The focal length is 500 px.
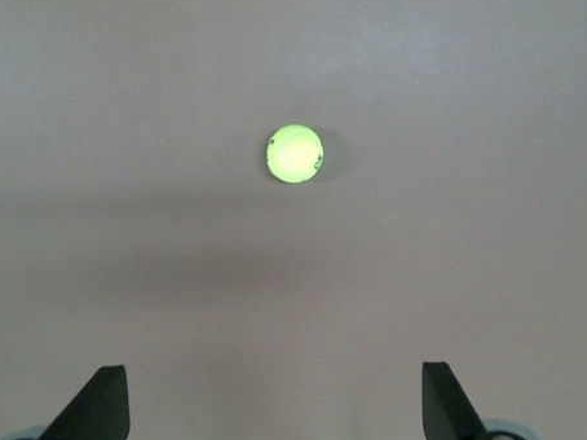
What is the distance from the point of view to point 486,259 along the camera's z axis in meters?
0.64

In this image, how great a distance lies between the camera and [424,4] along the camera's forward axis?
0.58 m

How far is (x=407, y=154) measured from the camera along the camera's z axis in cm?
61.8

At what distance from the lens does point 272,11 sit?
1.923 feet

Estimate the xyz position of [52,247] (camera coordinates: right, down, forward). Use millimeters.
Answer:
(-315, 36, 664)

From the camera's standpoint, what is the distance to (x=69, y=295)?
2.225 ft

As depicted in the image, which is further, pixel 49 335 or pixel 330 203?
pixel 49 335

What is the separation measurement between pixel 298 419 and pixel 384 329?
6.98 inches

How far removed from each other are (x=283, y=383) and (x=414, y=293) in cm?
21.6

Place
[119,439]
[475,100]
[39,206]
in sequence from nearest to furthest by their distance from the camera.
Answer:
[119,439] → [475,100] → [39,206]

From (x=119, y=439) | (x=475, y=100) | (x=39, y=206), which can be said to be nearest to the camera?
(x=119, y=439)

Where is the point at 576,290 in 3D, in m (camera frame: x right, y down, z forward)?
(0.371, 0.093, 0.649)

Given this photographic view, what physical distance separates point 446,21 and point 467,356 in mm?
435

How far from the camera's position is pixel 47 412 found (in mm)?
720

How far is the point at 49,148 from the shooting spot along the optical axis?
635 mm

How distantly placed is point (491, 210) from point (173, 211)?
406mm

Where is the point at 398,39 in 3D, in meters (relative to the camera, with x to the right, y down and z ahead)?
(0.127, -0.218, 0.587)

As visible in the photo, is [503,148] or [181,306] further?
[181,306]

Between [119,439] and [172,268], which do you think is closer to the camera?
[119,439]

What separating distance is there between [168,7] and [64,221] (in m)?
0.30

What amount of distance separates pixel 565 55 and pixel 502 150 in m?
0.14

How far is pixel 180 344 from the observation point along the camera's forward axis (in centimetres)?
68.8

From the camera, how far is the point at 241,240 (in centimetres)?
65.2
